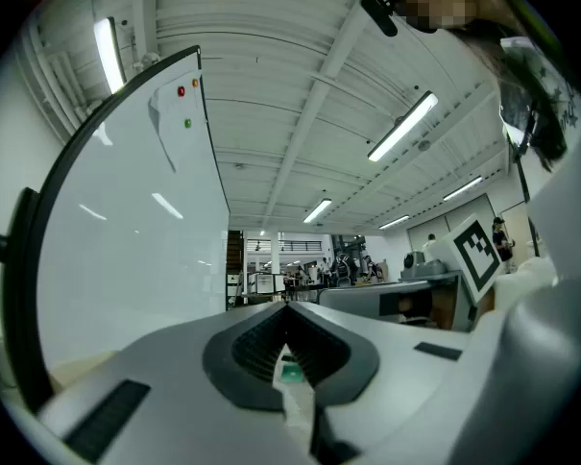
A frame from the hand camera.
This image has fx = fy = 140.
camera range to point <315, 171>:
2.23 meters.
point <374, 120> observed depth:
1.35 meters.
farthest of point <240, 252> and point <371, 126>:
Point <240, 252>.
point <280, 130> distance to camera:
1.51 meters.
distance camera to point <382, 135>:
1.55 meters.
depth of point <254, 131>:
1.47 meters.
3D distance between point <254, 131> and point <382, 135>:
1.66 meters.
d(point <371, 126>, point <315, 171>):
1.05 meters.
